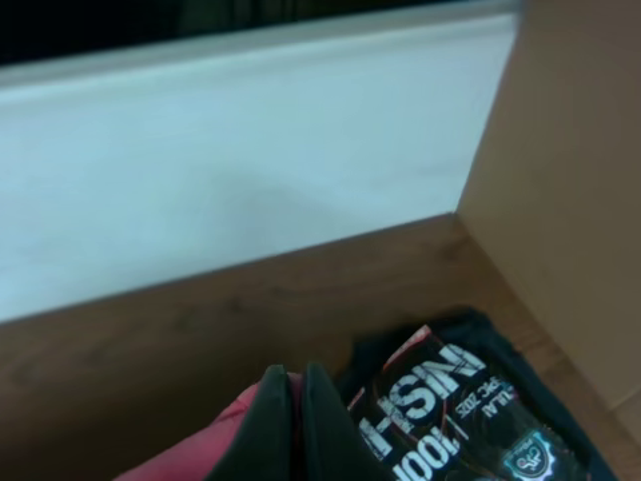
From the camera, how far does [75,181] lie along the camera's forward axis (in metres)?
0.536

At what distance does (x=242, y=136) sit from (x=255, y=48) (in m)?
0.117

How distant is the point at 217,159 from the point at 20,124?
0.232m

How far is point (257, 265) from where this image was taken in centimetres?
76.5

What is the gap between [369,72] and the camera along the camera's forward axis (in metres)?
0.571

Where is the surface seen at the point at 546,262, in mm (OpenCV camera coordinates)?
(341, 33, 675)

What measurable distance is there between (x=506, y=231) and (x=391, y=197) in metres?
0.198

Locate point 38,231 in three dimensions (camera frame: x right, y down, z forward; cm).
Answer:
(-39.0, -1.2, 57.2)

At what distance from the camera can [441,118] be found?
0.673 m

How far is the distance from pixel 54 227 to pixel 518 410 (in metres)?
0.626

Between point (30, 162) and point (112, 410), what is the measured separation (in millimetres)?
350

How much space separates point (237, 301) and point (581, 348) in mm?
526

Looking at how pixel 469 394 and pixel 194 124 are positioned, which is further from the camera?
pixel 194 124

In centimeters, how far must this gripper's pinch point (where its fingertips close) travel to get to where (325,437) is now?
3.3

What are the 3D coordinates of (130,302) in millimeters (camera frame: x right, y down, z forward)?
(-318, 104, 704)

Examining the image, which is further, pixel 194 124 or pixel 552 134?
pixel 552 134

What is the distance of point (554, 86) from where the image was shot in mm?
584

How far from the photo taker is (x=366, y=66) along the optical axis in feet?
1.848

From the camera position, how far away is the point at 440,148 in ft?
2.367

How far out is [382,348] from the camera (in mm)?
622

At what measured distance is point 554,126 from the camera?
1.971 feet

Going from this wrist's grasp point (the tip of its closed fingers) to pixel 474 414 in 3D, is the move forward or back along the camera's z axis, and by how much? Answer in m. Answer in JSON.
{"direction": "forward", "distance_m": 0.386}

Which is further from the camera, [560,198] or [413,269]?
[413,269]

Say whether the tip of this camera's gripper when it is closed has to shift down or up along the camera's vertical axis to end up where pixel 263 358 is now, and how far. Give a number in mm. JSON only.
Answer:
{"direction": "down", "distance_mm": 144}

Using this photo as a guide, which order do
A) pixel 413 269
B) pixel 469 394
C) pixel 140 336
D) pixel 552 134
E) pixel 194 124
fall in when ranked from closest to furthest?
1. pixel 469 394
2. pixel 194 124
3. pixel 552 134
4. pixel 140 336
5. pixel 413 269

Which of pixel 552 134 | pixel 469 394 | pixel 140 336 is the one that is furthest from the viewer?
pixel 140 336

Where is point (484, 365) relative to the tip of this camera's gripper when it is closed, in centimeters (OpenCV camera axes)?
(19.6, 11.1, 42.2)
